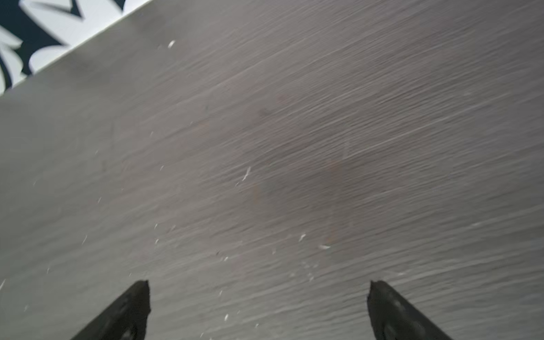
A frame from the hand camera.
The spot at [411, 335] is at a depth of 6.7 centimetres.
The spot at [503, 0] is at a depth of 19.6 centimetres.
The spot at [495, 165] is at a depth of 16.8 centimetres.
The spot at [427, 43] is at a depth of 20.4 centimetres.
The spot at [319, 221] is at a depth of 19.1 centimetres.
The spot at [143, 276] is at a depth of 22.3 centimetres.
